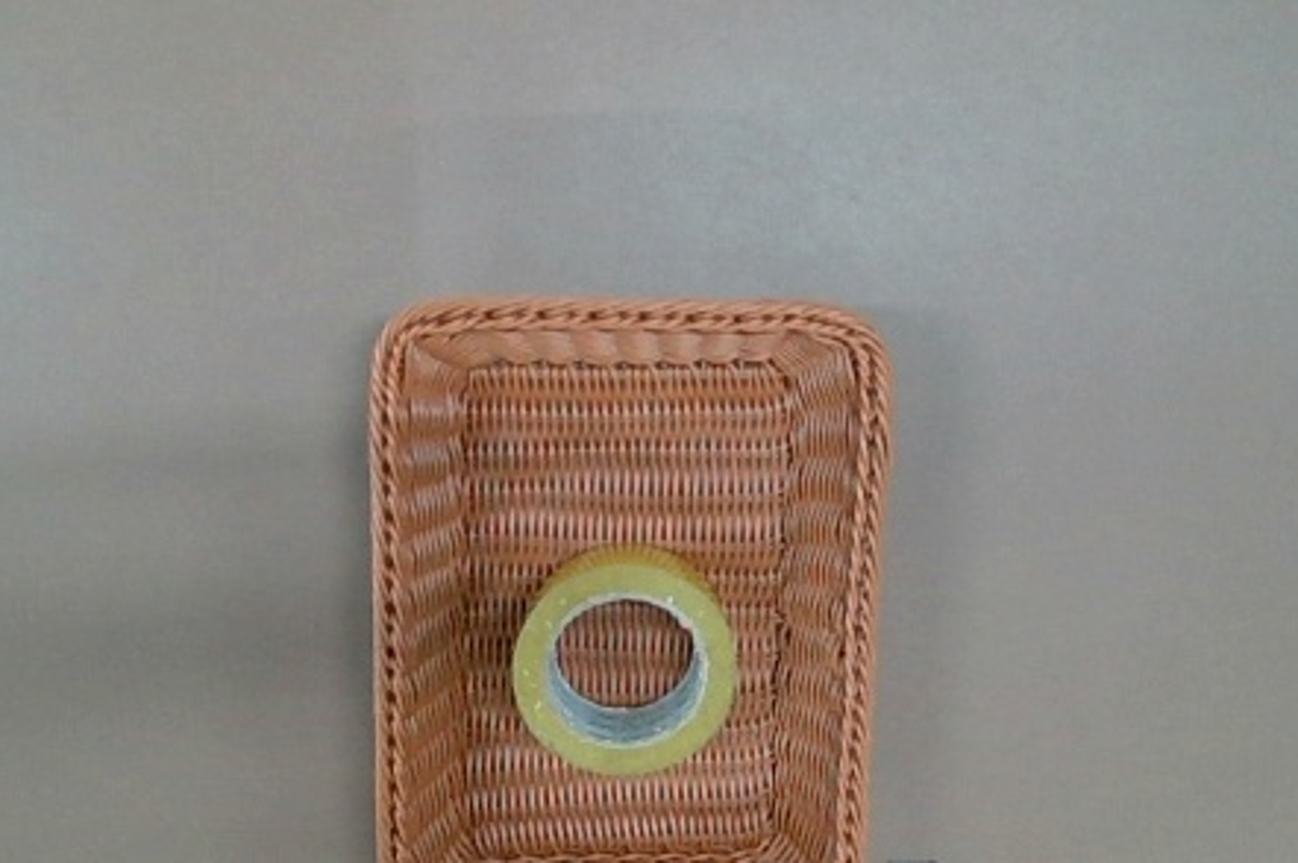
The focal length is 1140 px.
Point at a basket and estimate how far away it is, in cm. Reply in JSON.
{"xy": [544, 427], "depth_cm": 59.5}
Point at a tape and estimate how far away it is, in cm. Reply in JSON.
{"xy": [597, 735], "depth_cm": 58.1}
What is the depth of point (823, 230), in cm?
58.4
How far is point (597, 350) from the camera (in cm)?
57.6
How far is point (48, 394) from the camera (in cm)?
59.4
